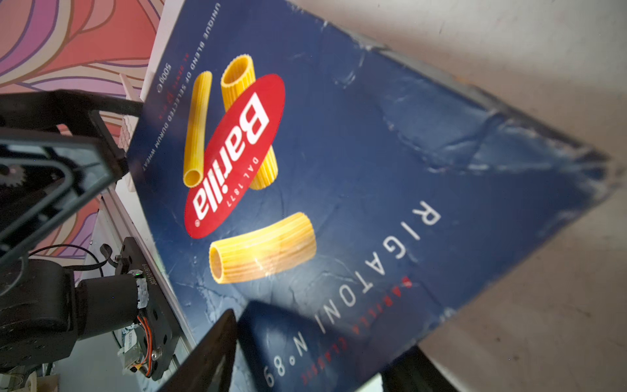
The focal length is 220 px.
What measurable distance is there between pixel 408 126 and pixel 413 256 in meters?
0.034

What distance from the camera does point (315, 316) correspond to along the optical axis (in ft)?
0.242

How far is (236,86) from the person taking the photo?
0.350ft

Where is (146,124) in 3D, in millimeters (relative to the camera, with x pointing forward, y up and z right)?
(157, 47, -111)

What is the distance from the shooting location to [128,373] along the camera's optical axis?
31.0 cm

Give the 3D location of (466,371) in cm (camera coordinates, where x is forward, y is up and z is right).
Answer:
(10.4, -7.9, 7.9)

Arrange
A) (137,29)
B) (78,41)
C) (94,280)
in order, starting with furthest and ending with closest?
(137,29)
(78,41)
(94,280)

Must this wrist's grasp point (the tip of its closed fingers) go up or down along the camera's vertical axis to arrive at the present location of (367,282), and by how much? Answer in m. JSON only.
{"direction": "up", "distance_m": 0.026}

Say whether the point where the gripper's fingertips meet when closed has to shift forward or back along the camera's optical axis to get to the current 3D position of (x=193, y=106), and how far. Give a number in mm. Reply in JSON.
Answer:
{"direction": "forward", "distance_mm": 31}

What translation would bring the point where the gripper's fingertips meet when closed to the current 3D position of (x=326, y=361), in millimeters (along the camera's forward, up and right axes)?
(-24, 0, 9)

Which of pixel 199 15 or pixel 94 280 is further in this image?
pixel 94 280

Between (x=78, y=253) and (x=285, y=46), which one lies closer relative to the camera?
(x=285, y=46)

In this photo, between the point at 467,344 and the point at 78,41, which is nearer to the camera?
the point at 467,344

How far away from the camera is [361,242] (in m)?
0.068

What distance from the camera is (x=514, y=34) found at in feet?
0.351

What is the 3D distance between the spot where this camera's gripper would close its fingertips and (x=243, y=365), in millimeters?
27

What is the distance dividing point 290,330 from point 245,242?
0.037 m

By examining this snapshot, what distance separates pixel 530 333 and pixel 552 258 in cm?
3.1

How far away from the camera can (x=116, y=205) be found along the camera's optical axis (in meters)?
0.422

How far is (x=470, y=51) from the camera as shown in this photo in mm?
117

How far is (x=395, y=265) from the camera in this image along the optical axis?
6.2 cm

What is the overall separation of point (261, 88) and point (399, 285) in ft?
0.291

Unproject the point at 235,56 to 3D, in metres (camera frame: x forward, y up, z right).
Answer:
(0.109, 0.064, -0.033)

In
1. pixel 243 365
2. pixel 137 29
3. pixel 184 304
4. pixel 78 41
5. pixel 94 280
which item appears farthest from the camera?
pixel 137 29

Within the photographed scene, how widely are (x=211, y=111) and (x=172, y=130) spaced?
0.038m

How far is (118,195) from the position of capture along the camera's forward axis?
1.382 feet

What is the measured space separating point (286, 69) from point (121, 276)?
331 millimetres
